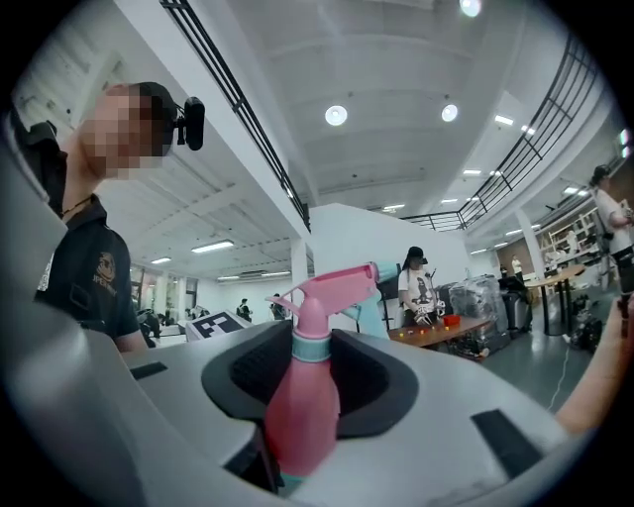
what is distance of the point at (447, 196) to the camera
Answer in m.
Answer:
about 4.836 m
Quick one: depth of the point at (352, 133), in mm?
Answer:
about 3223 mm
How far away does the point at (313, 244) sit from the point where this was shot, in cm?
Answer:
about 331.7 cm
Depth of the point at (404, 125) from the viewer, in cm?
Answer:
about 285.4 cm
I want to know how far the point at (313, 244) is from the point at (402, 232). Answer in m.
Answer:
about 1.959 m
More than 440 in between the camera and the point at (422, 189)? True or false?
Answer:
false
